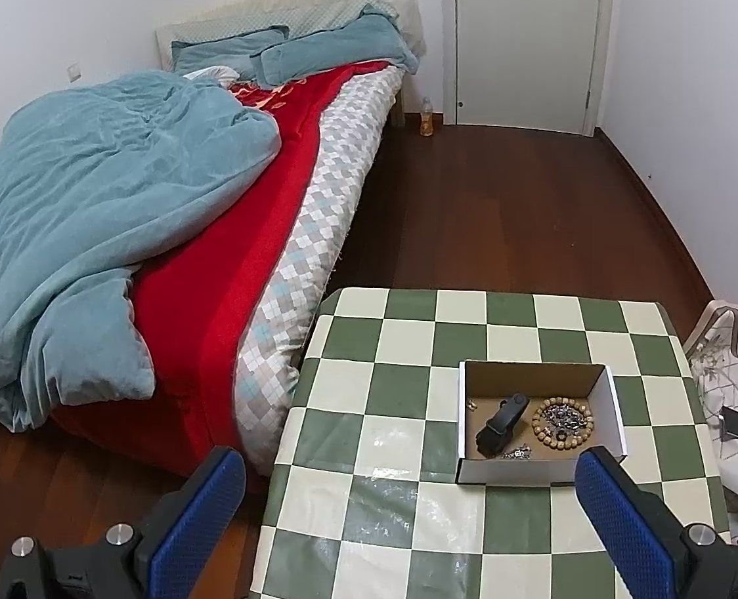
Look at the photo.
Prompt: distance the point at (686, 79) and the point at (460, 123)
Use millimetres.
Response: 1344

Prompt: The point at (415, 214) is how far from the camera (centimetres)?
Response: 151.2

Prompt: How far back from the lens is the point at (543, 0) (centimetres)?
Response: 150.4

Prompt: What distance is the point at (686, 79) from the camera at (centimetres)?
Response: 96.7

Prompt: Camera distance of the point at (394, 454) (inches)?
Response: 16.7

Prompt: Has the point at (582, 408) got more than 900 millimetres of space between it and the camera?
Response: no

